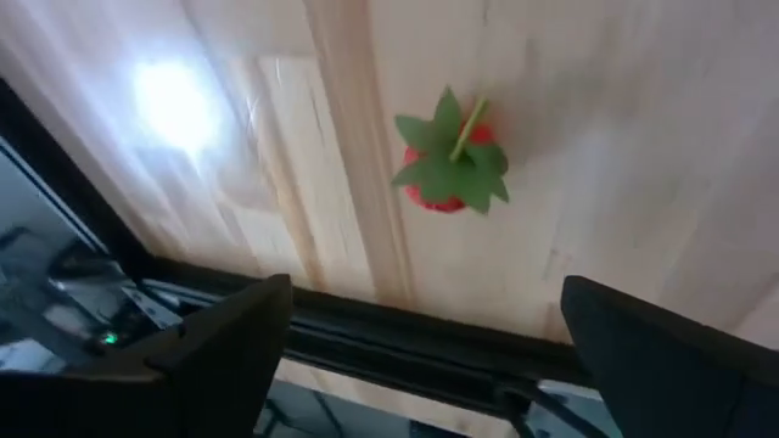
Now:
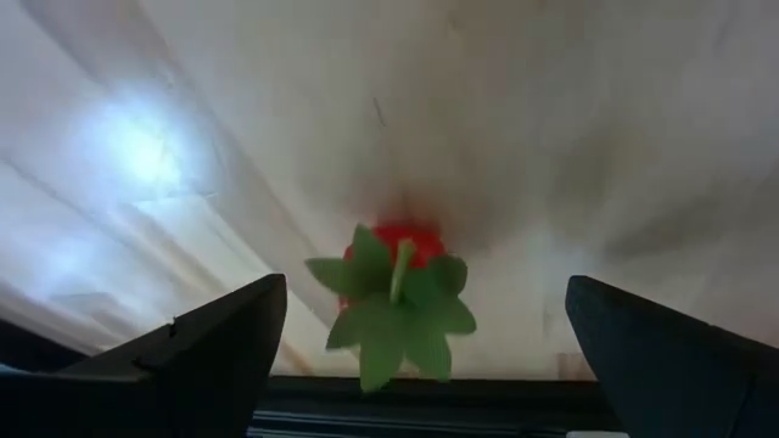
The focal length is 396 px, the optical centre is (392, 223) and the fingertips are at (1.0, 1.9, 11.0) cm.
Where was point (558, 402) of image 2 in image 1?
[537, 353]
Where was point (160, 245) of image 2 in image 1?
[260, 112]
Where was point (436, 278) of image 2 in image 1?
[487, 156]
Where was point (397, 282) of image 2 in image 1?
[464, 137]
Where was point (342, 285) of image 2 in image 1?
[417, 140]
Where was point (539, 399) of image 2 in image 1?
[520, 350]
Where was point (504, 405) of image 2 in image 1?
[486, 349]
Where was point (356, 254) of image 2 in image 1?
[437, 115]
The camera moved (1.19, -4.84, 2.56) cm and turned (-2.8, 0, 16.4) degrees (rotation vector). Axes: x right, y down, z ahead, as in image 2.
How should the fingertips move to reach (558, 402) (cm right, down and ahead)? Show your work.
Same point in image 1: (537, 353)
Lens distortion: small
Corrected for the turn = (537, 353) rotated by (2.8, 0, -16.4) degrees = (563, 287)
Disparity in y = 287 - 402 = -115 px
Pixels from centre = 287 - 223 = 64 px
Depth = (focal length · move down - pixels from centre · move ahead) / disparity = (396 · (-4.84) - 64 · 2.56) / (-115) = (-1916.64 - 163.84) / (-115) = -2080.48 / (-115) = 18.1 cm
Right of the camera = (x - centre x) · depth / focal length = (558 - 392) · 18.1 / 396 = 7.6 cm
Down from the camera = (y - centre y) · depth / focal length = (402 - 223) · 18.1 / 396 = 8.2 cm
Offset = (right, down, depth) - fingertips = (7.6, 8.2, 18.1) - (1.0, 1.9, 11.0) = (6.6, 6.3, 7.1) cm
Between the fingers? no
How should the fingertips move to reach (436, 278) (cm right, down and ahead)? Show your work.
Same point in image 1: (487, 156)
Lens distortion: small
Corrected for the turn = (487, 156) rotated by (2.8, 0, -16.4) degrees = (462, 112)
Disparity in y = 112 - 278 = -166 px
Pixels from centre = 112 - 223 = -111 px
Depth = (focal length · move down - pixels from centre · move ahead) / disparity = (396 · (-4.84) - (-111) · 2.56) / (-166) = (-1916.64 - (-284.16)) / (-166) = -1632.48 / (-166) = 9.8 cm
Right of the camera = (x - centre x) · depth / focal length = (436 - 392) · 9.8 / 396 = 1.1 cm
Down from the camera = (y - centre y) · depth / focal length = (278 - 223) · 9.8 / 396 = 1.4 cm
Offset = (right, down, depth) - fingertips = (1.1, 1.4, 9.8) - (1.0, 1.9, 11.0) = (0.1, -0.5, -1.2) cm
Between the fingers? yes
